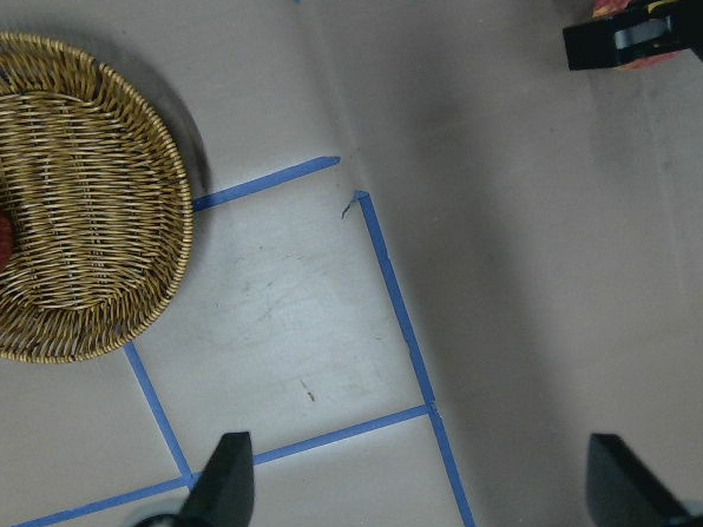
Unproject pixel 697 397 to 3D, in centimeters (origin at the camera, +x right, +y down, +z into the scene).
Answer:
(31.1, 12.1, 48.0)

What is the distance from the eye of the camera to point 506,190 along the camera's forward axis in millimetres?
441

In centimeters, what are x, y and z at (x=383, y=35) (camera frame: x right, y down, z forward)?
(2.5, -17.4, 41.7)

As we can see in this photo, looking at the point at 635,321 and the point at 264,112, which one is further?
the point at 635,321

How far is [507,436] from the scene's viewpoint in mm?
489

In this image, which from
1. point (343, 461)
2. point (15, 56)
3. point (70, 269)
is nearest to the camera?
point (15, 56)

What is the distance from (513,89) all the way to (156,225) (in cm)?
30.3

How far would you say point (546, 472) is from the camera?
0.50m

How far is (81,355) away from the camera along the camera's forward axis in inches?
17.23

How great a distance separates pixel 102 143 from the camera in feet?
1.41

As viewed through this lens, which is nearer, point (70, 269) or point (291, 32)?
point (291, 32)

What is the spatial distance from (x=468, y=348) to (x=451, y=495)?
0.478 feet

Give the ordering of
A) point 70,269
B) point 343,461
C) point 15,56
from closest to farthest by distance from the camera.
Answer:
point 15,56, point 70,269, point 343,461

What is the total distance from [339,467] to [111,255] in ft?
0.89

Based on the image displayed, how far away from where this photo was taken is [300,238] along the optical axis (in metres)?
0.45

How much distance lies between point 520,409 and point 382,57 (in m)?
0.32

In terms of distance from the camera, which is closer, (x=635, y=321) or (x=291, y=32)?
(x=291, y=32)

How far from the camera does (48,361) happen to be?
0.44 metres

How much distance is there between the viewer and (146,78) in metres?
0.43

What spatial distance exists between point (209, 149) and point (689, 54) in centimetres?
38.3

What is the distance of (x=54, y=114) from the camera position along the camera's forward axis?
0.42 metres

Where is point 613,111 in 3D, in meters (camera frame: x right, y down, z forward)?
(0.208, -0.121, 0.428)

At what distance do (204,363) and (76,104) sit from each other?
0.759ft
